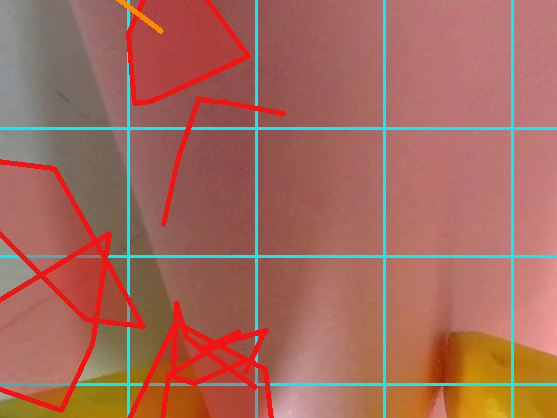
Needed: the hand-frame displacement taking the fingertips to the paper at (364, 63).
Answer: Should be 0.4 centimeters to the right, 5.2 centimeters up and 0.4 centimeters back.
